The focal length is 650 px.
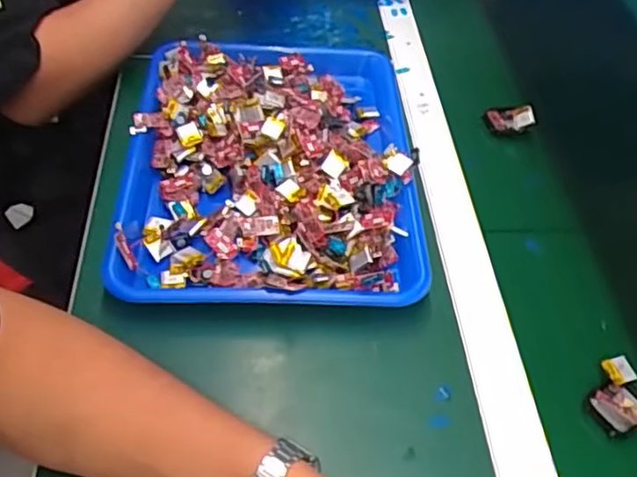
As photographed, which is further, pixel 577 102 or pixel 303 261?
pixel 577 102

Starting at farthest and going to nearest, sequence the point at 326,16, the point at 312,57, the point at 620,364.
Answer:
the point at 326,16 > the point at 312,57 > the point at 620,364

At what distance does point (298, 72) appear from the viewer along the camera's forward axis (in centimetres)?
65.0

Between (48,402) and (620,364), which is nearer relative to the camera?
(48,402)

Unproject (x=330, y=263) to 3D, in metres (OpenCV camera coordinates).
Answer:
(0.010, 0.019, 0.507)

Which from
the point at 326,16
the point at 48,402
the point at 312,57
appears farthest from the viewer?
the point at 326,16

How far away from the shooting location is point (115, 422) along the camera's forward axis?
374 mm

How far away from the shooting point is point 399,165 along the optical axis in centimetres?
56.5

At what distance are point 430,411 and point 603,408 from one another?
0.402 ft

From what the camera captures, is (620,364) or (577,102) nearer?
(620,364)

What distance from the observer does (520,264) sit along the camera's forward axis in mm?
558

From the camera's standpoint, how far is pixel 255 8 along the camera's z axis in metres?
0.756

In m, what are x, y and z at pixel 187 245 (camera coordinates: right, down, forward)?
(-0.105, 0.006, 0.523)

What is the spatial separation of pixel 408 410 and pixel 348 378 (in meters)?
0.047

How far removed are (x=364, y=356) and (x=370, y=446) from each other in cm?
6.8

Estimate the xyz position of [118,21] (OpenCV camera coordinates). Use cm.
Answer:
(-21.2, -23.0, 68.7)

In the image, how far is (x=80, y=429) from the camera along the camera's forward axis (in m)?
0.373

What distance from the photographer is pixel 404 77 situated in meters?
0.704

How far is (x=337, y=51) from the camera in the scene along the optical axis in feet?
2.247

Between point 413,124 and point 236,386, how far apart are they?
351 millimetres

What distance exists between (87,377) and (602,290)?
39.0 centimetres

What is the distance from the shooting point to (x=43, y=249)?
797mm

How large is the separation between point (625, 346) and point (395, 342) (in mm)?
181
